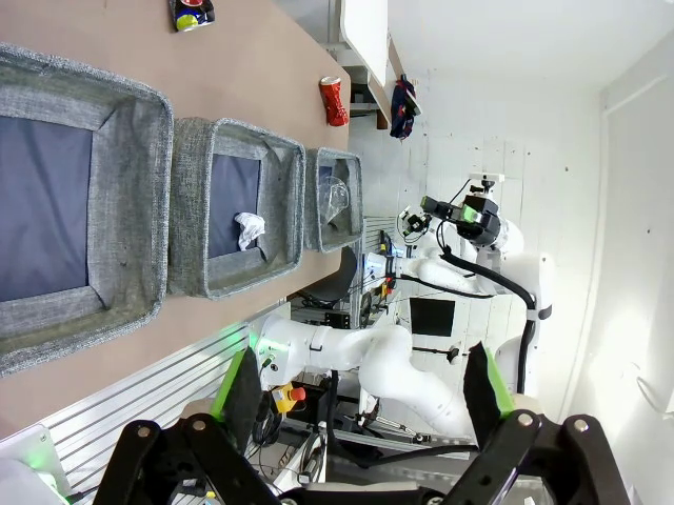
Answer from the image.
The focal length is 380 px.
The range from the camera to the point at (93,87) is 26.4 cm.
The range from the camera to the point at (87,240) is 33.1 cm.
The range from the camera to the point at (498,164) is 337.8 cm.
